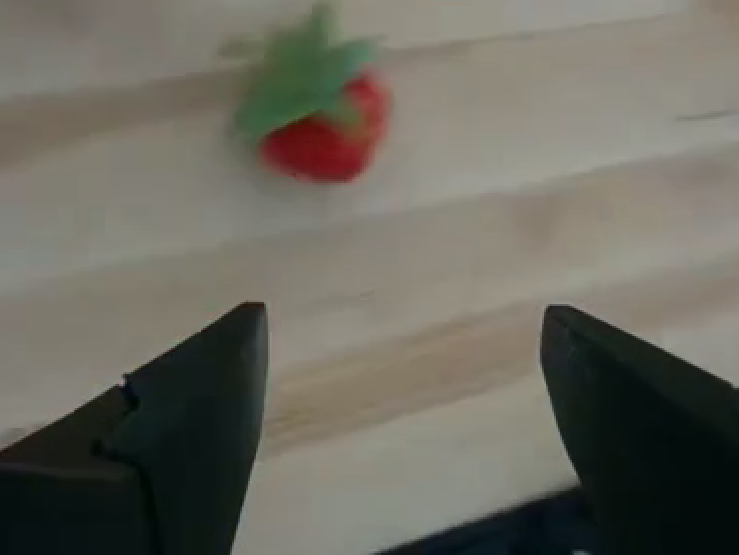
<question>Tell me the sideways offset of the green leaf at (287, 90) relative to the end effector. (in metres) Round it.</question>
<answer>Left 0.03 metres</answer>
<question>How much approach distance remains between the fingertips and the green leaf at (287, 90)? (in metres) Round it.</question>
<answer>0.07 metres</answer>
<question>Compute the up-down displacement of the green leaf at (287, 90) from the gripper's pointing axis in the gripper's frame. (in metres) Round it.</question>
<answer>Up 0.03 metres</answer>
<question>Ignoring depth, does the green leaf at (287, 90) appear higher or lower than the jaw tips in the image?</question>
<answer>Higher</answer>
